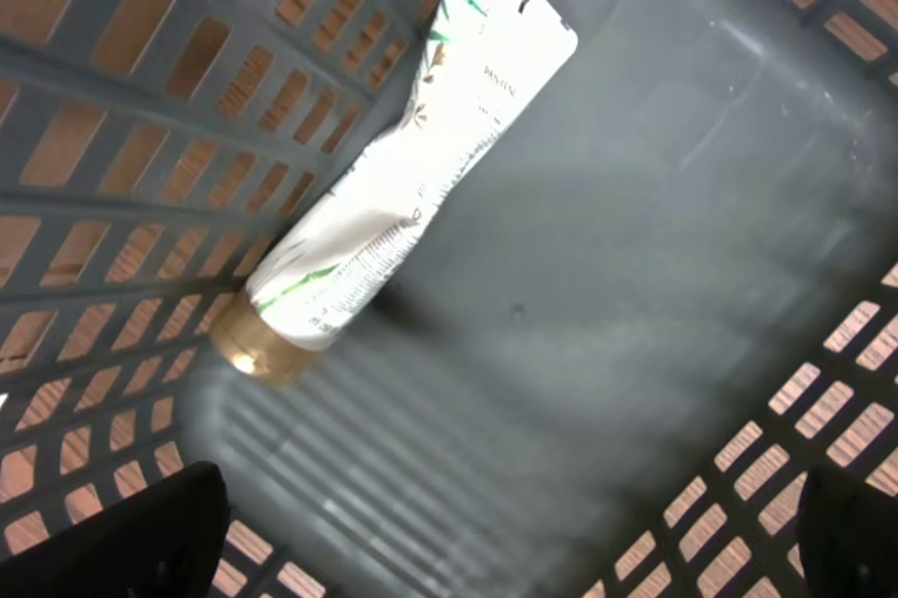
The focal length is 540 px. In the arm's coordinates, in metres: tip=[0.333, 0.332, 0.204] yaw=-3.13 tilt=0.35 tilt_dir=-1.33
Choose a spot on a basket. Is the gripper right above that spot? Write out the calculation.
Basket: pixel (543, 441)
Going straight down, the gripper lands at: (530, 326)
Error right in the image ≈ 0.008 m
Error up in the image ≈ -0.060 m
Image right, in the arm's axes = (cos(yaw), sin(yaw)) = (cos(-3.13), sin(-3.13)) = (-1.000, -0.012)
Image up, in the arm's axes = (-sin(yaw), cos(yaw)) = (0.012, -1.000)
Move = error right × image right + error up × image up = 0.008 × (-1.000, -0.012) + (-0.060) × (0.012, -1.000) = (-0.009, 0.060) m
New position = tip + move = (0.333, 0.332) + (-0.009, 0.060) = (0.324, 0.392) m
Length of the move = √((-0.009)² + 0.060²) = 0.061 m
Lined up (within 0.02 m)? 0.061 ≥ 0.02, so no
